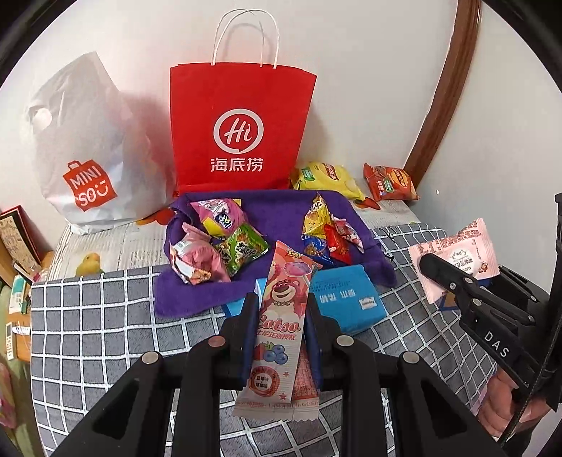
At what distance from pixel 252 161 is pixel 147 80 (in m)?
0.272

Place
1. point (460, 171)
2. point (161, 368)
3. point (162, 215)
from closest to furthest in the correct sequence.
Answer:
1. point (161, 368)
2. point (162, 215)
3. point (460, 171)

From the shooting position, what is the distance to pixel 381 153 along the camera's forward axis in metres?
0.593

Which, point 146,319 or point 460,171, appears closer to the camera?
point 146,319

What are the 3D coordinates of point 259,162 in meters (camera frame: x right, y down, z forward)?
(-0.039, -0.120, 0.391)

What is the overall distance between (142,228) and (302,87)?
14.47 inches

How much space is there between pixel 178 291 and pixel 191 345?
0.070m

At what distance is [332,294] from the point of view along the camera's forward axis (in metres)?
0.251

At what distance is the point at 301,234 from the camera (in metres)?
0.398

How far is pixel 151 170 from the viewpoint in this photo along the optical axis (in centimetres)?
33.5

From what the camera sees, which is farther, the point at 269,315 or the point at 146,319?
the point at 146,319

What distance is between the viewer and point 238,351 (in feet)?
0.230

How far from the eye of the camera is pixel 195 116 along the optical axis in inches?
11.74

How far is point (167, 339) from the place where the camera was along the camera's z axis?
0.226 metres

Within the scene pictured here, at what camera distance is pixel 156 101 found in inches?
12.87

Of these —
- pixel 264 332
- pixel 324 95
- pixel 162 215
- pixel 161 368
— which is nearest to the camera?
pixel 161 368

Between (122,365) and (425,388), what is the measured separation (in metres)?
0.302

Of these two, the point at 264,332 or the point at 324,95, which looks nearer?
the point at 264,332

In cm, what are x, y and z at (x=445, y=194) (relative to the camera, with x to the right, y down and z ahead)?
(51.2, -11.5, 54.7)

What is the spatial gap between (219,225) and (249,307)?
22.8cm

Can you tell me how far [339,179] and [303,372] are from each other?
0.483m

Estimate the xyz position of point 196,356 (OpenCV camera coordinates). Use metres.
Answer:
(-0.030, 0.044, 0.063)

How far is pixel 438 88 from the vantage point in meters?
0.438
